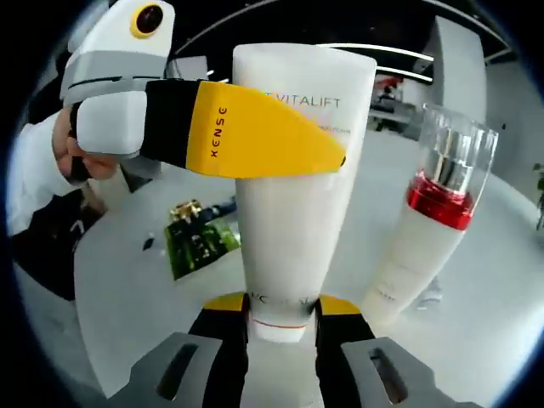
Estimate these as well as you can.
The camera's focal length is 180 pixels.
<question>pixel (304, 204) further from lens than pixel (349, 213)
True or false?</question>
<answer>false</answer>
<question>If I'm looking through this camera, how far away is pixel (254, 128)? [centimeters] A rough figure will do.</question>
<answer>5</answer>
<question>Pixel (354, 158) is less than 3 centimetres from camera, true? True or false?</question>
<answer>false</answer>
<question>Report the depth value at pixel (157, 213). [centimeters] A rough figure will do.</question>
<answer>29</answer>
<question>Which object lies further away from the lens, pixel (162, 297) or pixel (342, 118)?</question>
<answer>pixel (162, 297)</answer>
